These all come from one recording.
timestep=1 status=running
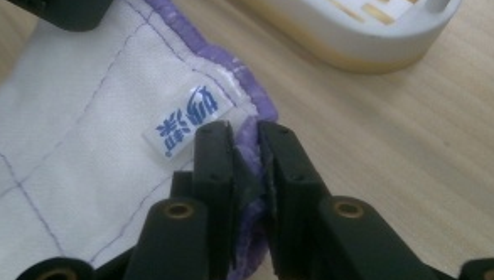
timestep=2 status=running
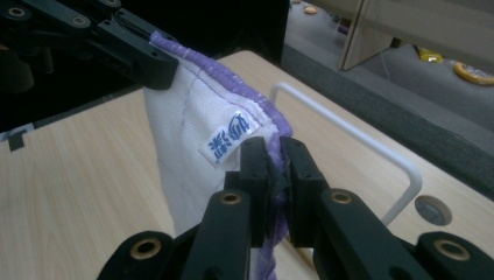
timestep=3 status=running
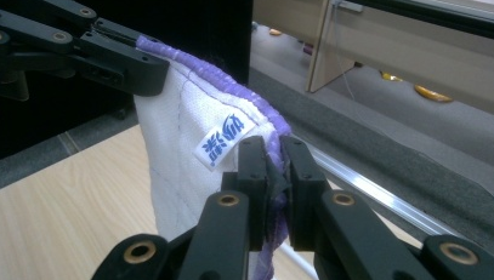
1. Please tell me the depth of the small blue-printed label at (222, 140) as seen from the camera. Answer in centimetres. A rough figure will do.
10
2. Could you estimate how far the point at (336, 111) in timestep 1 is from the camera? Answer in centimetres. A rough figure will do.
16
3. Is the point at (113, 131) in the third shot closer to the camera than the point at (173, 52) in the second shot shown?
No.
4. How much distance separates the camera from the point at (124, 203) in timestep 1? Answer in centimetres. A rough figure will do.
11
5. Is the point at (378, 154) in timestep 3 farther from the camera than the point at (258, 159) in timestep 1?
Yes.
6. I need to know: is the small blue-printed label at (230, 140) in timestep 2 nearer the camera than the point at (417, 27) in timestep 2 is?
Yes.
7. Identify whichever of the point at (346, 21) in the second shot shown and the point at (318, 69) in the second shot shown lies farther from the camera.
point at (346, 21) in the second shot shown
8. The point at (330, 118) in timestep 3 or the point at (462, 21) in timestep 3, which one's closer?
point at (462, 21) in timestep 3
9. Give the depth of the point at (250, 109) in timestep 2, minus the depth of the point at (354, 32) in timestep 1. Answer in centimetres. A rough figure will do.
-5
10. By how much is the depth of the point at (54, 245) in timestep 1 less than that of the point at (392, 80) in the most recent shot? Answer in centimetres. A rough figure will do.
190
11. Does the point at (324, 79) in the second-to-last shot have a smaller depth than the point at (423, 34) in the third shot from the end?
No.
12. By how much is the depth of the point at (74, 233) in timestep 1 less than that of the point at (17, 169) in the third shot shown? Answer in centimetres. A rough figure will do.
120
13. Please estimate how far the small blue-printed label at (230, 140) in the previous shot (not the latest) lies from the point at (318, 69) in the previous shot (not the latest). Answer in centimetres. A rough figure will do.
182
